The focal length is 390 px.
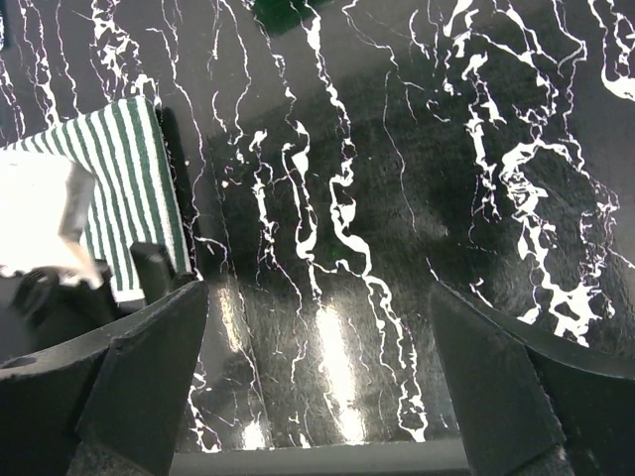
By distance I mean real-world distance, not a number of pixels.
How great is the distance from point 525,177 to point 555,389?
0.252 m

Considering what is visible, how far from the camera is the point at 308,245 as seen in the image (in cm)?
34.5

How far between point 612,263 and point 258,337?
0.291 m

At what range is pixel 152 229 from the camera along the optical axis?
0.374 meters

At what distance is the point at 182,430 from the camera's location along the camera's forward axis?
40.1 centimetres

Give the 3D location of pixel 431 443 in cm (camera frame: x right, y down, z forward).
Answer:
(9.0, 16.6, 31.8)

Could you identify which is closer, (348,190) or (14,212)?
(14,212)

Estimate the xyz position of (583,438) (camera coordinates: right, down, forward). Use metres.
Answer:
(0.043, 0.033, 0.064)

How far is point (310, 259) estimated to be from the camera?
345mm

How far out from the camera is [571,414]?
0.066 meters

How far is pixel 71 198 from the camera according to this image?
0.206 metres

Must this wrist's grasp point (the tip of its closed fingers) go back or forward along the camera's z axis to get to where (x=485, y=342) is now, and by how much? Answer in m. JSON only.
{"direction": "back", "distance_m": 0.049}

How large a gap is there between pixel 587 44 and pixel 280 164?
247 millimetres

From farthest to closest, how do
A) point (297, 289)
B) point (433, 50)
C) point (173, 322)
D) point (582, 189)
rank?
point (297, 289) → point (433, 50) → point (582, 189) → point (173, 322)

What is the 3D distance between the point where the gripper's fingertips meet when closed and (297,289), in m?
0.203

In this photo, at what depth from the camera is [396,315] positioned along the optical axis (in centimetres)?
32.2

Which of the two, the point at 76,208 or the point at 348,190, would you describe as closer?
the point at 76,208

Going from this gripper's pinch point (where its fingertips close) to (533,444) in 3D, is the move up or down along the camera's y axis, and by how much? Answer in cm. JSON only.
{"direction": "down", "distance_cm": 2.2}

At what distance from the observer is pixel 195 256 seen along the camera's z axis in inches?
15.15

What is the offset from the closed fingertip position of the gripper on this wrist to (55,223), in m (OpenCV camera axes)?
(-0.135, -0.029, 0.048)

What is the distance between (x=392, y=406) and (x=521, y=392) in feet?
0.874

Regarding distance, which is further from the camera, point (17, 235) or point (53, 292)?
point (53, 292)

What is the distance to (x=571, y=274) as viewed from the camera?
0.913ft

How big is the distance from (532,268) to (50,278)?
0.316 meters

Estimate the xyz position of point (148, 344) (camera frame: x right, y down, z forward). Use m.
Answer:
(-0.044, 0.026, 0.099)

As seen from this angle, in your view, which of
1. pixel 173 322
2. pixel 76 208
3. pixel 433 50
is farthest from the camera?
pixel 433 50
